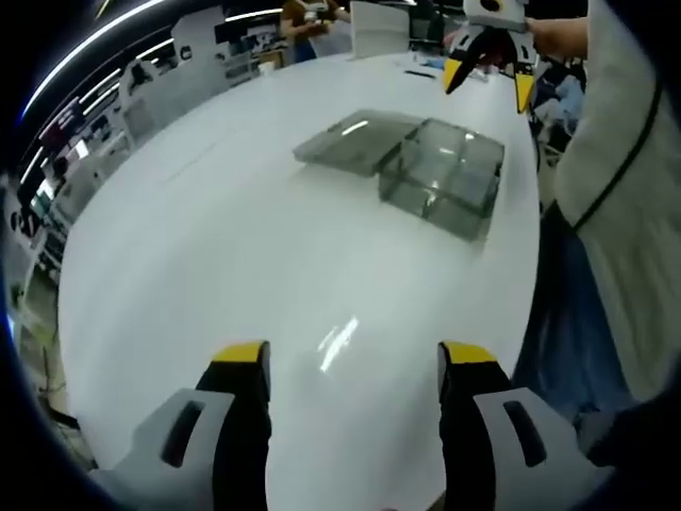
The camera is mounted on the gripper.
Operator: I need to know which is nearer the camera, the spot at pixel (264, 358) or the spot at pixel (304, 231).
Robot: The spot at pixel (264, 358).
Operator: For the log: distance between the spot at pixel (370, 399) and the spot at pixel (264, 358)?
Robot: 3.6 inches.
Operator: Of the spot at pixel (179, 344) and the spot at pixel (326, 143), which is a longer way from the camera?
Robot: The spot at pixel (326, 143).
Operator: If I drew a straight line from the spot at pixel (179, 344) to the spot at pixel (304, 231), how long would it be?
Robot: 7.0 inches.
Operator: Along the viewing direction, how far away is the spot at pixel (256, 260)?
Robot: 8.2 inches.
